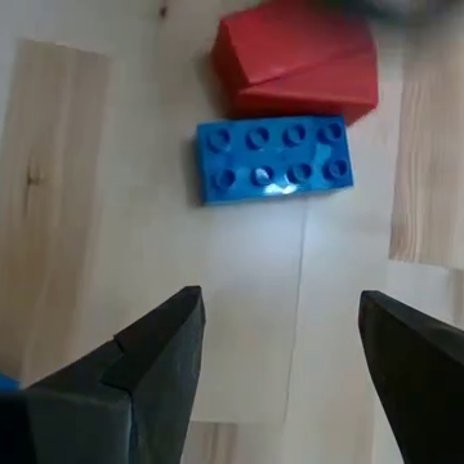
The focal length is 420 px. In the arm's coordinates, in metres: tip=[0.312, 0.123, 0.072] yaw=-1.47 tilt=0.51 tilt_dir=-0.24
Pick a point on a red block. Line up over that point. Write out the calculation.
Red block: at (294, 52)
Going straight down, the gripper lands at: (238, 297)
Offset right in the image ≈ 0.016 m
Offset up in the image ≈ 0.099 m
Image right, in the arm's axes = (cos(yaw), sin(yaw)) = (cos(-1.47), sin(-1.47)) = (0.101, -0.995)
Image up, in the arm's axes = (-sin(yaw), cos(yaw)) = (0.995, 0.101)
Move = offset right × image right + offset up × image up = 0.016 × (0.101, -0.995) + 0.099 × (0.995, 0.101) = (0.100, -0.006) m
Goal = tip + move = (0.312, 0.123) + (0.100, -0.006) = (0.412, 0.117) m
Length of the move = √(0.100² + (-0.006)²) = 0.100 m
Already lined up (within 0.02 m)? 0.100 ≥ 0.02, so no
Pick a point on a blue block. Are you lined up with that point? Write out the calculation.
Blue block: at (276, 156)
Going straight down, the gripper lands at: (238, 297)
Offset right in the image ≈ 0.012 m
Offset up in the image ≈ 0.058 m
Image right, in the arm's axes = (cos(yaw), sin(yaw)) = (cos(-1.47), sin(-1.47)) = (0.101, -0.995)
Image up, in the arm's axes = (-sin(yaw), cos(yaw)) = (0.995, 0.101)
Move = offset right × image right + offset up × image up = 0.012 × (0.101, -0.995) + 0.058 × (0.995, 0.101) = (0.059, -0.006) m
Goal = tip + move = (0.312, 0.123) + (0.059, -0.006) = (0.371, 0.117) m
Length of the move = √(0.059² + (-0.006)²) = 0.059 m
Lined up (within 0.02 m)? 0.059 ≥ 0.02, so no
